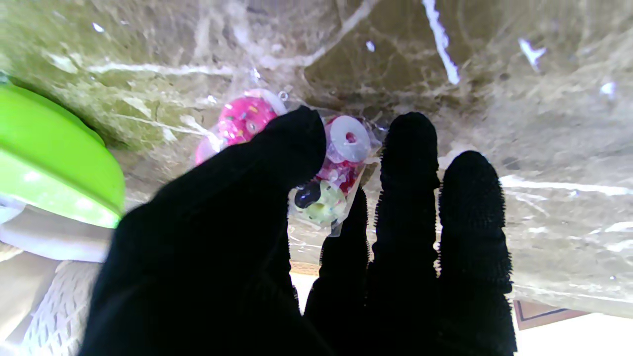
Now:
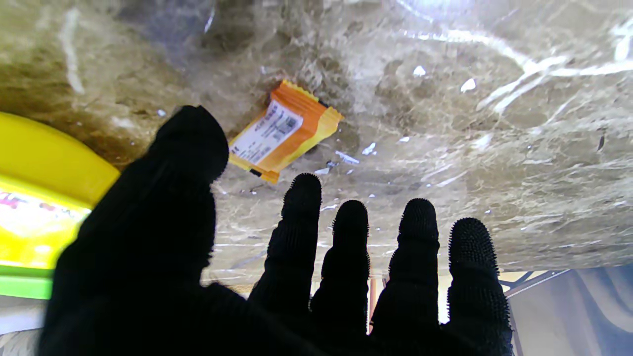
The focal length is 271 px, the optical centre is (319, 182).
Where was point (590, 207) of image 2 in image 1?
out of view
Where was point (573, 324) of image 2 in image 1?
out of view
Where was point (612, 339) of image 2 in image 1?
out of view
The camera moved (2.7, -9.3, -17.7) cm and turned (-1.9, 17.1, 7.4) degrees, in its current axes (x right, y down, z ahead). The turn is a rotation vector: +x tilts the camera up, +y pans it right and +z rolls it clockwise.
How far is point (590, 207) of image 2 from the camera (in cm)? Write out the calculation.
In image 1: out of view, so can't triangulate
Depth by eye ≈ 24.1 cm
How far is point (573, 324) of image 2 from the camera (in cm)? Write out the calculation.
In image 1: out of view, so can't triangulate
Depth by eye ≈ 49.6 cm
